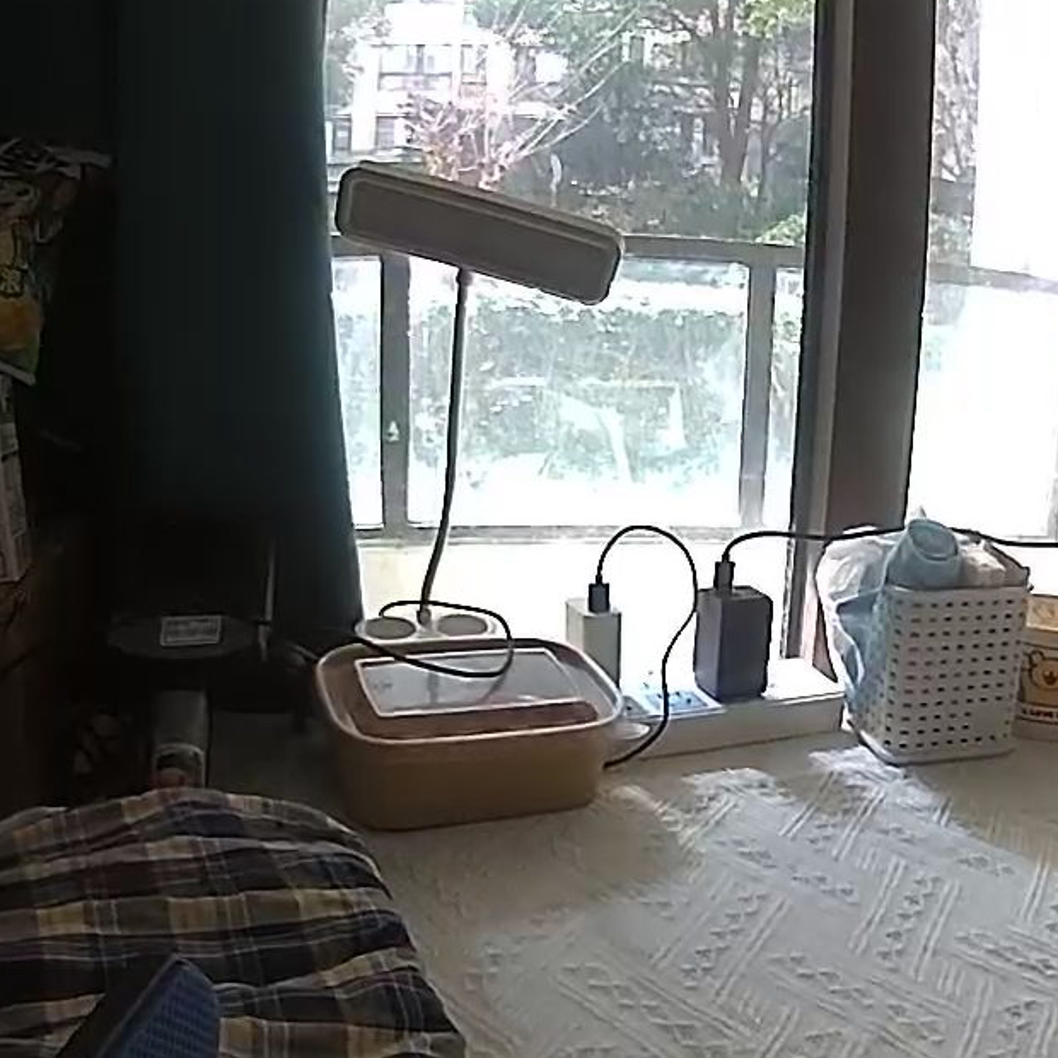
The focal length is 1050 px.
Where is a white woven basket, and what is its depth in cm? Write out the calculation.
Pixel: (937, 698)
Endpoints: (928, 760), (947, 588)
Apparent size = √((947 - 928)² + (760 - 588)²) = 173 px
Actual size ≈ 11.0 cm
Depth = focal length · actual size / apparent size = 1050 · 11.0 / 173 = 66.8 cm
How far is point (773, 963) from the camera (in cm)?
44.8
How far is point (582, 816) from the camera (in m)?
0.571
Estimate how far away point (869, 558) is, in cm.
63.9
